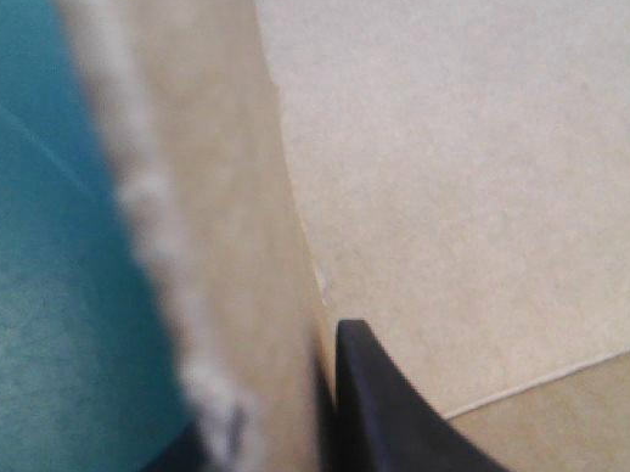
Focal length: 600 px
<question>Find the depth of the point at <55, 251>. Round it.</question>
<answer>Roughly 19cm from the viewpoint.</answer>
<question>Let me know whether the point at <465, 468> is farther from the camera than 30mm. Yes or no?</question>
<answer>yes</answer>
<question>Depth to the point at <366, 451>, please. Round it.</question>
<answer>Depth: 8cm.</answer>
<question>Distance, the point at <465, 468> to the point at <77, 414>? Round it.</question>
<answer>About 16cm, straight-line.</answer>
